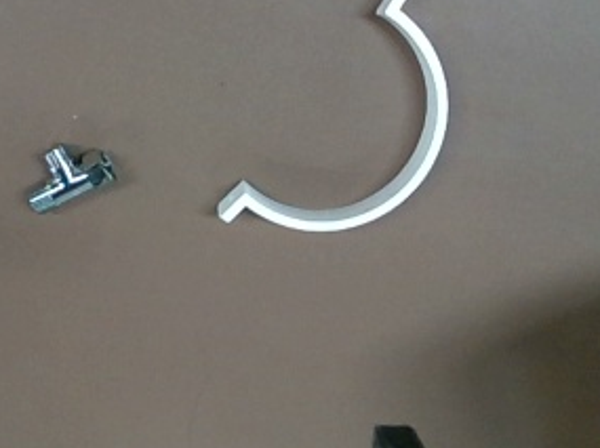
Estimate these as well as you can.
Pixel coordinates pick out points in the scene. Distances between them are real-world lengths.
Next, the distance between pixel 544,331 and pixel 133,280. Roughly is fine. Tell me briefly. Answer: About 29 centimetres apart.
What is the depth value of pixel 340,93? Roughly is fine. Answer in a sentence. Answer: I'd say 55 centimetres.
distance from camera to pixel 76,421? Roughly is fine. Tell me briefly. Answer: About 59 centimetres from the camera.
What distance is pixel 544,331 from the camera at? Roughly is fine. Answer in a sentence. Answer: The camera is 62 centimetres from pixel 544,331.
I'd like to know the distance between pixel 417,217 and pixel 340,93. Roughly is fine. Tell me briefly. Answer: Close to 10 centimetres.
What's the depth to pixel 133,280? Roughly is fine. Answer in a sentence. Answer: It's roughly 56 centimetres from the lens.
